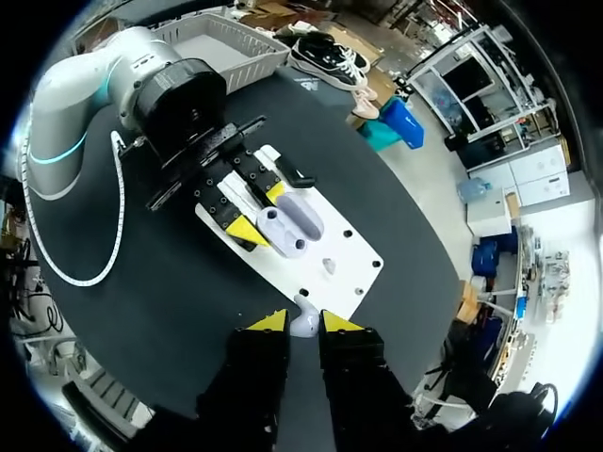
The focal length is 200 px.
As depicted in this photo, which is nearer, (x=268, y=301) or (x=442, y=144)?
(x=268, y=301)

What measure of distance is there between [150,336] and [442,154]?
2.90m

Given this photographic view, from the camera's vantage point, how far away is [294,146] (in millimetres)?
325

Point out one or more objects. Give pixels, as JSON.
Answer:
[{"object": "earbud", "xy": [303, 325]}]

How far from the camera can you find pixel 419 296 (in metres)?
0.40

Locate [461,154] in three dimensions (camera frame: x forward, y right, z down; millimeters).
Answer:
(2159, 2384, -1252)

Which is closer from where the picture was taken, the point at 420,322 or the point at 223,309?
the point at 223,309

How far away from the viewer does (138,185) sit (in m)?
0.22

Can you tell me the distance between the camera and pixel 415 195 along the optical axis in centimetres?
157.4

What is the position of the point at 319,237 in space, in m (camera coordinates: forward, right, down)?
(0.164, 0.012, 0.001)

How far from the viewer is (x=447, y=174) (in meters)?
1.90

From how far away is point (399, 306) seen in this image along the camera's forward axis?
1.208ft

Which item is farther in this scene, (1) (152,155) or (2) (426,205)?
(2) (426,205)

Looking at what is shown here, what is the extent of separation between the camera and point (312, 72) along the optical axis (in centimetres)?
50.2

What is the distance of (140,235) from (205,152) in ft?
0.62

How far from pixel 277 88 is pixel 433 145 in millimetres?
2404

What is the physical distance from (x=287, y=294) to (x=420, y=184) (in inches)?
73.01

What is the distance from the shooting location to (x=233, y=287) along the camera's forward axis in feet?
0.86
